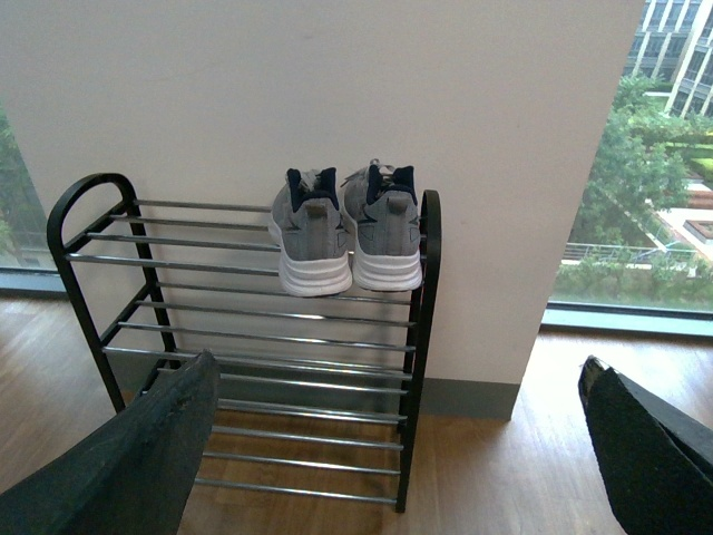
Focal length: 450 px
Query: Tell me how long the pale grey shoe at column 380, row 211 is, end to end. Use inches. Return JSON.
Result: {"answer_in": 5.6}
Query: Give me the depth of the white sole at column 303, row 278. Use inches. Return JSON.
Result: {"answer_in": 19.6}
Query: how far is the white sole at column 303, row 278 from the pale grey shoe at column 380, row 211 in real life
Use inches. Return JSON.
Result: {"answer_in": 4.5}
